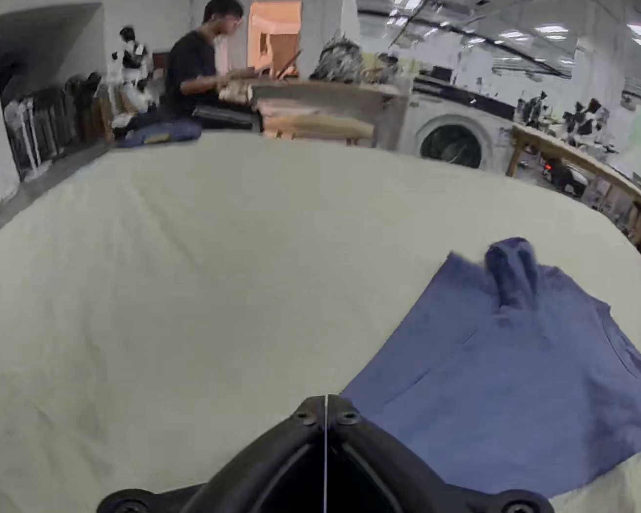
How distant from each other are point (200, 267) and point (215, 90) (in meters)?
1.449

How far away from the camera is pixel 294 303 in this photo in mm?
319

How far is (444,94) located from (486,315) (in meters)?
1.263

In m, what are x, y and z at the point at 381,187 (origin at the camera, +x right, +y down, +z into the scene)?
(0.139, -0.158, 0.618)

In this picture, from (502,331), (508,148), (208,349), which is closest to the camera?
(208,349)

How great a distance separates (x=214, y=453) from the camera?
179 mm

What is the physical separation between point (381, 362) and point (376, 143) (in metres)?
1.599

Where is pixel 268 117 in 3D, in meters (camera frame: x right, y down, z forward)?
(-0.356, -0.972, 1.777)

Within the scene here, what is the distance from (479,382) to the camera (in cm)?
25.4

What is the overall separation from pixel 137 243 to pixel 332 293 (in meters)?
0.301

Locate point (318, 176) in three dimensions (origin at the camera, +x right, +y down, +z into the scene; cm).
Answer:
(-0.5, -18.4, 62.6)

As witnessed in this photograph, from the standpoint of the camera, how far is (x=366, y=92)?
4.260 feet

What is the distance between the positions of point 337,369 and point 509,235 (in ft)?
1.628

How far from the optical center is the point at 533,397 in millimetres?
235

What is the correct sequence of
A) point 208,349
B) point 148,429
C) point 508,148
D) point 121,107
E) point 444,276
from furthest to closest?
point 121,107
point 508,148
point 444,276
point 208,349
point 148,429

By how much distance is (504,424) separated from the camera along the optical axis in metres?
0.214

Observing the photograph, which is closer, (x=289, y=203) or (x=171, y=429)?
(x=171, y=429)

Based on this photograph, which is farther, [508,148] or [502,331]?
[508,148]

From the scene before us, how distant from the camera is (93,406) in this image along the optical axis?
180mm

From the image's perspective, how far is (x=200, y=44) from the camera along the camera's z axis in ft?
3.851

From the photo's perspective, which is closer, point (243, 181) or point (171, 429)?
point (171, 429)

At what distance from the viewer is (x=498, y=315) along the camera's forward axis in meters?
0.328

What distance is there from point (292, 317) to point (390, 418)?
14.8 cm
